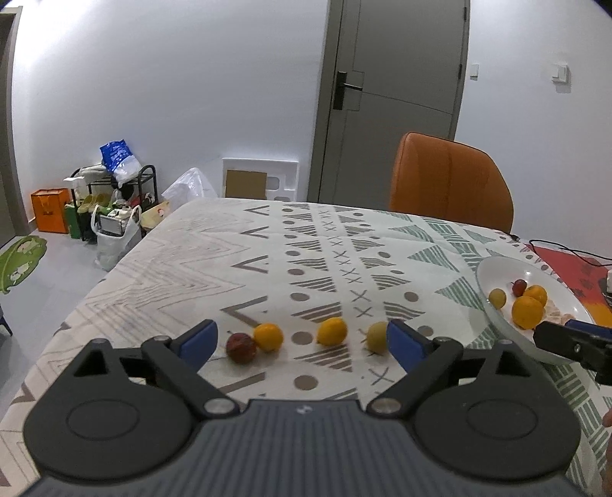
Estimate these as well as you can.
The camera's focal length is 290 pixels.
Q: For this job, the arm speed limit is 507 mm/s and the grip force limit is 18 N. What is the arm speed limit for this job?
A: 507 mm/s
Q: Edge to edge, how wide is the yellow-orange fruit at (332, 332)?
A: ~2.7cm
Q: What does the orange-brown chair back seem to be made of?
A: Leather or imitation leather
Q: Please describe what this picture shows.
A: A black gripper reaches over a table with a patterned cloth, where small round fruits lie near a white bowl holding more fruit, with a chair, a grey door and a cluttered rack in the background.
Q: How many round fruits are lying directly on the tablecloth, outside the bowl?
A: Four
